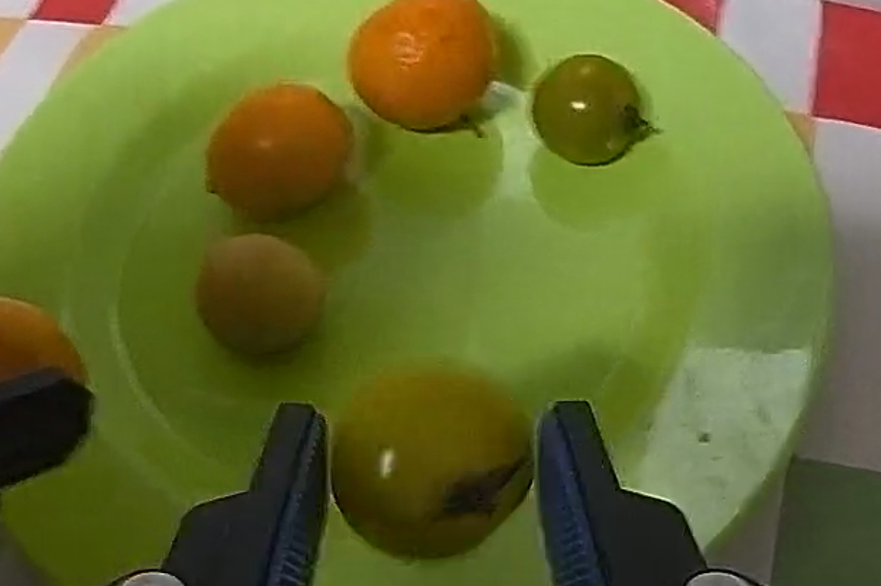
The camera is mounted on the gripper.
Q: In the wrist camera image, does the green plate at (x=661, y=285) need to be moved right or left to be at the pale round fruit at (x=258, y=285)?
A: Left.
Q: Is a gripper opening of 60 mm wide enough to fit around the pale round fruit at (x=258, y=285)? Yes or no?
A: Yes.
